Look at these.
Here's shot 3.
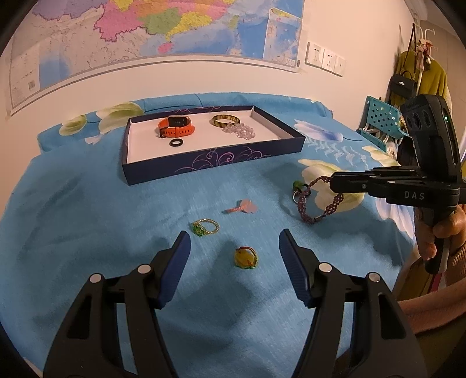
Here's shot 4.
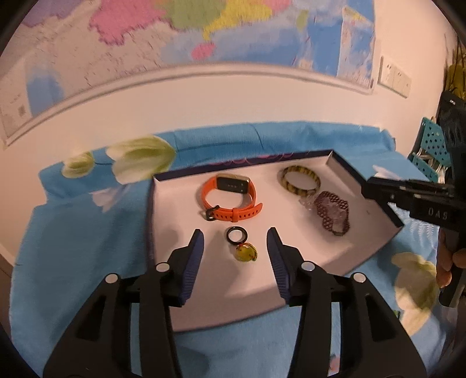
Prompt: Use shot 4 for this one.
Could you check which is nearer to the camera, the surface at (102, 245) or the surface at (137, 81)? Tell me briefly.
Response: Should be the surface at (102, 245).

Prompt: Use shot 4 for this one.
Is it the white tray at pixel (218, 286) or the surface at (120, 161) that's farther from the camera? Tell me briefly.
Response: Farther: the surface at (120, 161)

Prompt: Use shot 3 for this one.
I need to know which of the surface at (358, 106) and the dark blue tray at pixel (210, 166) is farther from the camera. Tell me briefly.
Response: It's the surface at (358, 106).

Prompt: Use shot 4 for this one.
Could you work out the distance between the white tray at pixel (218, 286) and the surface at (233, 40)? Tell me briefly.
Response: 32.5 centimetres or so.

